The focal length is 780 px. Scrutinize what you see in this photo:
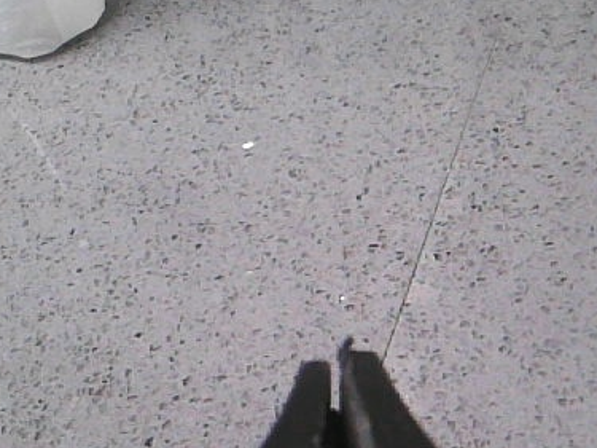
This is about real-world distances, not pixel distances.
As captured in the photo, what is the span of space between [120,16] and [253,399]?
0.205m

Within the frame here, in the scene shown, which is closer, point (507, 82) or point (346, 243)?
point (346, 243)

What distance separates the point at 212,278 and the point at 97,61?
133 mm

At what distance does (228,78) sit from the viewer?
0.322 meters

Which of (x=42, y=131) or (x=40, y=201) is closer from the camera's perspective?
(x=40, y=201)

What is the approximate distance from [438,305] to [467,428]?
4.0cm

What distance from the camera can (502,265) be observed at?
246 mm

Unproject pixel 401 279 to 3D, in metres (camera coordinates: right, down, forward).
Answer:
(0.033, 0.018, 0.249)

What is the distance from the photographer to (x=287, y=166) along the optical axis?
0.287 m

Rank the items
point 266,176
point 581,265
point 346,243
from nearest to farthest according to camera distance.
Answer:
point 581,265, point 346,243, point 266,176

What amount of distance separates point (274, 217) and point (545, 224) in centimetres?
9.2

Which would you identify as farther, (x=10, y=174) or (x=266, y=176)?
(x=10, y=174)

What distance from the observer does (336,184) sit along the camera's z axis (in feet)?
0.910

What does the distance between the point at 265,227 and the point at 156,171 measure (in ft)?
0.174

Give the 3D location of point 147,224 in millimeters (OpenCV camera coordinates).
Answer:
(-54, 0, 282)

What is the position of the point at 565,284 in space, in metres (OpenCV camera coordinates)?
(0.082, 0.019, 0.237)

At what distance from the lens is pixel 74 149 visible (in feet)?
1.024

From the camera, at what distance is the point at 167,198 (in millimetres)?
288

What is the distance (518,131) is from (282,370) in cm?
12.1

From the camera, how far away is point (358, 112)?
0.297 metres

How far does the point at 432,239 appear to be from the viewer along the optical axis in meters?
0.256

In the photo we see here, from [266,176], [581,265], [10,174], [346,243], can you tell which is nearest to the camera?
[581,265]

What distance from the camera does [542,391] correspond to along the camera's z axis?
21.9cm
